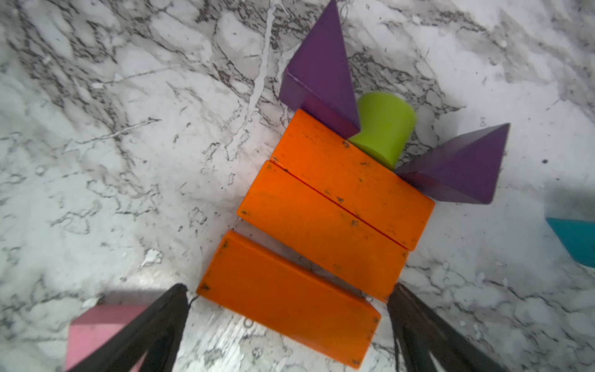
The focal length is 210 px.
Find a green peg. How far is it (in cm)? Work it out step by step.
Position in the image: (383, 129)
Opposite edges: (366, 153), (396, 96)
Span in the image = √((396 − 366)² + (153 − 96)²) = 64 px
Actual span ≈ 3.2 cm
Depth = focal length × actual span / span in the image = 210 × 3.2 / 64 = 10.5 cm
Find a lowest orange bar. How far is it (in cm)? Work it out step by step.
Position in the image: (286, 299)
Opposite edges: (211, 261), (372, 338)
Span in the image = √((372 − 211)² + (338 − 261)²) = 178 px
Actual span ≈ 8.8 cm
Depth = focal length × actual span / span in the image = 210 × 8.8 / 178 = 10.4 cm
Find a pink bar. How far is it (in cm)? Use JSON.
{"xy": [96, 331], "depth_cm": 8.9}
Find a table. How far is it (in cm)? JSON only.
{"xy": [96, 129], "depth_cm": 10.4}
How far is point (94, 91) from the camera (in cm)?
10.4
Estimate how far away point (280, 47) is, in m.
0.119
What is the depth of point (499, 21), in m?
0.142
